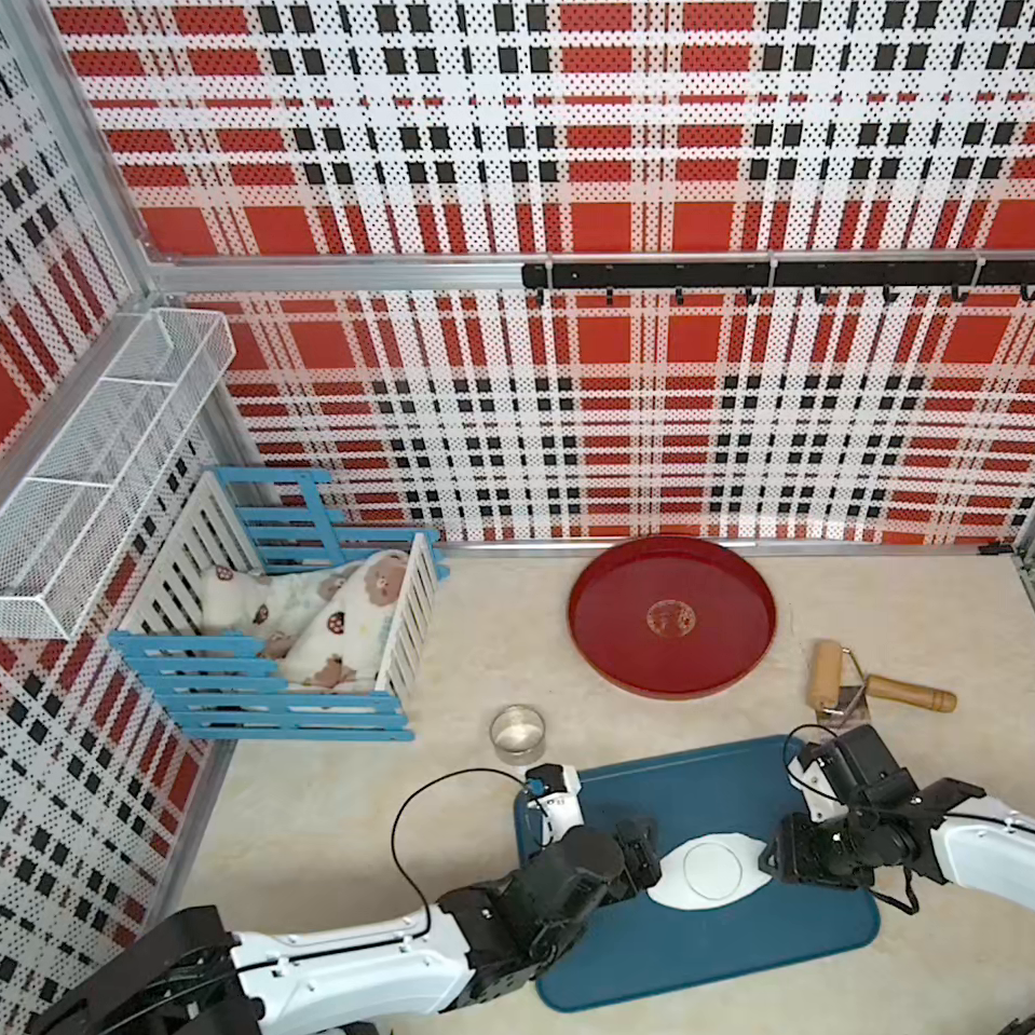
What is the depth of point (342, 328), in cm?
99.7
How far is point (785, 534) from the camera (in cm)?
127.5
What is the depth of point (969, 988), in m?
0.832
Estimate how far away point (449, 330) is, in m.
0.998
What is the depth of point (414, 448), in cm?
116.4
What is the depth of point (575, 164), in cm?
84.2
